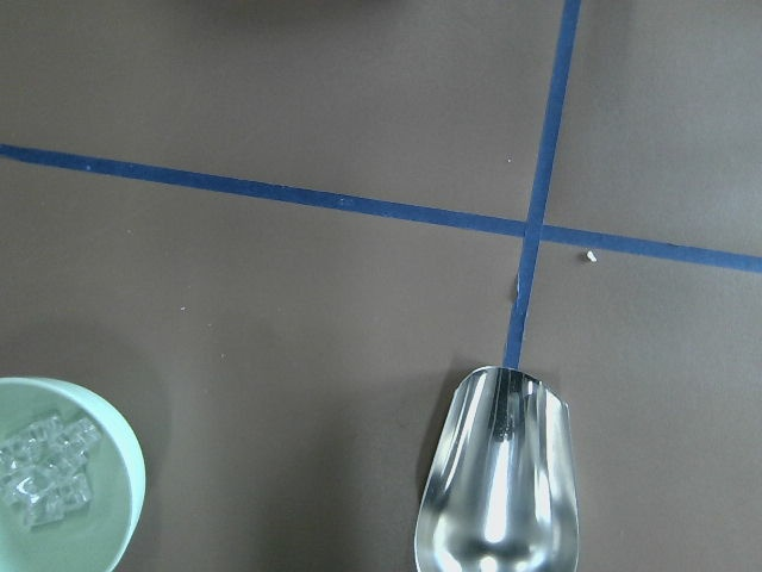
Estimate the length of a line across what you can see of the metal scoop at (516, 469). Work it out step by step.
Physical span ~ 8.8 cm
Edge pixels: (431, 469), (573, 469)
Span in pixels = 573 - 431 = 142 px
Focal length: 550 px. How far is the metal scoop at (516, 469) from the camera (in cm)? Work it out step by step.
Distance from the camera = focal length * physical span / span in pixels = 550 * 8.8 / 142 = 34.1 cm
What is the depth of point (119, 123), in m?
0.353
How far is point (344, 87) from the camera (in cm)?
34.8
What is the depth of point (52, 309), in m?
0.361
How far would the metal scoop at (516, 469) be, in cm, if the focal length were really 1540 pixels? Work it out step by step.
Distance from the camera = focal length * physical span / span in pixels = 1540 * 8.8 / 142 = 95.4 cm
